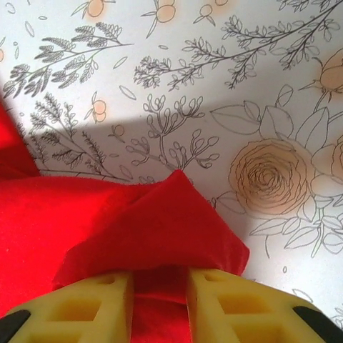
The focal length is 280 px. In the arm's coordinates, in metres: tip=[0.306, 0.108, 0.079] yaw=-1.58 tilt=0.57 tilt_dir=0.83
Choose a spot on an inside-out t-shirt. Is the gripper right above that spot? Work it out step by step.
Inside-out t-shirt: pixel (33, 229)
Where the gripper would land: (160, 277)
Offset right in the image: about -0.083 m
Offset up in the image: about 0.002 m
Image right, in the arm's axes = (cos(yaw), sin(yaw)) = (cos(-1.58), sin(-1.58)) = (-0.009, -1.000)
Image up, in the arm's axes = (-sin(yaw), cos(yaw)) = (1.000, -0.009)
Move = offset right * image right + offset up * image up = -0.083 * (-0.009, -1.000) + 0.002 * (1.000, -0.009) = (0.003, 0.083) m
Target = tip + move = (0.306, 0.108) + (0.003, 0.083) = (0.309, 0.191) m
Length of the move = sqrt(0.003^2 + 0.083^2) = 0.083 m
Lined up (within 0.02 m)? 0.083 >= 0.02, so no
